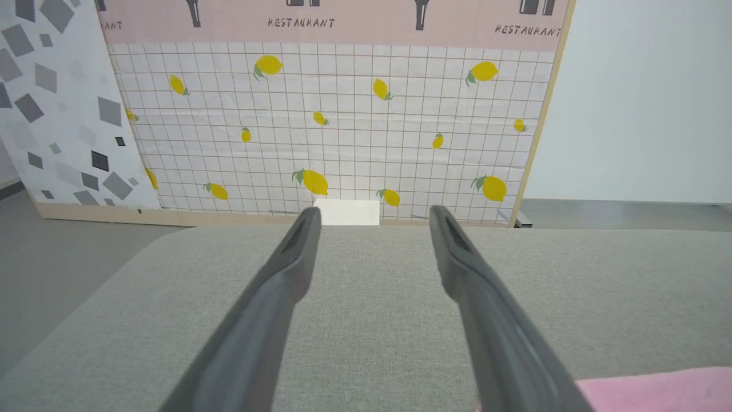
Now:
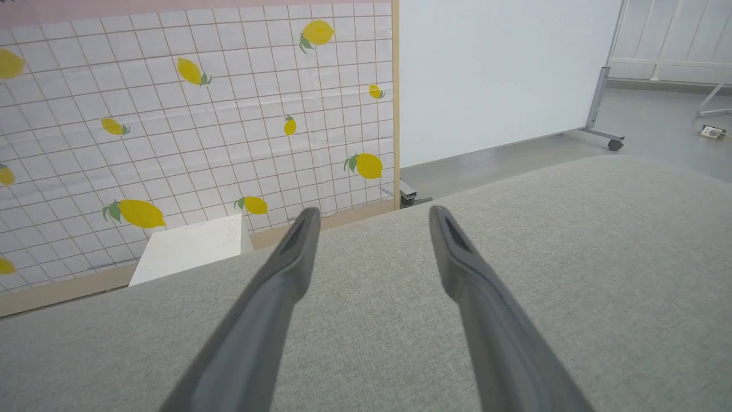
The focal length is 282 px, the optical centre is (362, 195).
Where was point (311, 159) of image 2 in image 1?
[446, 171]
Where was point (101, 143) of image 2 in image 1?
[308, 128]
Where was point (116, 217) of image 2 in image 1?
[299, 181]
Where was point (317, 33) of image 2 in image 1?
[483, 71]
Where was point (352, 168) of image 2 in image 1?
[478, 187]
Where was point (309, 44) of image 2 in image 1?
[473, 80]
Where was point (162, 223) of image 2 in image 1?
[325, 193]
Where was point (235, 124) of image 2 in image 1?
[398, 132]
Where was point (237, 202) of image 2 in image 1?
[379, 192]
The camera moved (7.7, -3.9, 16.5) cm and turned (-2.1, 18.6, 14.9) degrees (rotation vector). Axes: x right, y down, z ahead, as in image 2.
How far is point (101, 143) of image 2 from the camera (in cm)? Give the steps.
Same point in image 1: (308, 128)
Lens distortion: too large to triangulate
Depth: about 57.1 cm
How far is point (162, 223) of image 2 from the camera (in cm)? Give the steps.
Same point in image 1: (325, 193)
Lens distortion: small
Corrected for the turn = (325, 193) rotated by (2.1, -18.6, -14.9) degrees = (225, 205)
Shift in x = 225 - 162 = 63 px
Pixels from centre = 225 - 362 = -137 px
Depth = (focal length * move right - pixels from centre * move ahead) / shift = (282 * 7.7 - (-137) * 16.5) / 63 = (2171.4 - (-2260.5)) / 63 = 4431.9 / 63 = 70.3 cm
